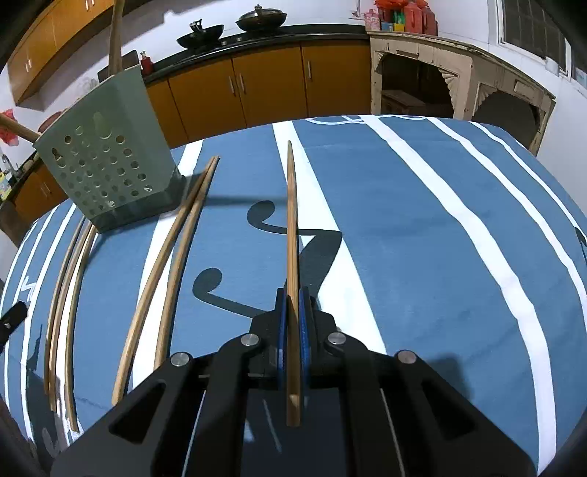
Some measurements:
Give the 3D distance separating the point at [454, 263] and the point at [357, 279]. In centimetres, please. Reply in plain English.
Just about 7.6 cm.

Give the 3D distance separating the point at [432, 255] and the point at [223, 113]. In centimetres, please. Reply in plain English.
Just about 134.7 cm.

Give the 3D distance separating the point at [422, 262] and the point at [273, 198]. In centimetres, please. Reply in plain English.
Just about 12.9 cm.

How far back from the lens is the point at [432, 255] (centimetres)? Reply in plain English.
I'd estimate 13.8 cm.

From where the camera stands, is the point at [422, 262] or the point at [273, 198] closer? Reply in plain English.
The point at [422, 262] is the nearer one.

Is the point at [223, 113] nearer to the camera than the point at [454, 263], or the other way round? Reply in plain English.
That would be the point at [454, 263].

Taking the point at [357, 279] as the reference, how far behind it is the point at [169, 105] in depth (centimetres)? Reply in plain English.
I'd say 87.2 cm.

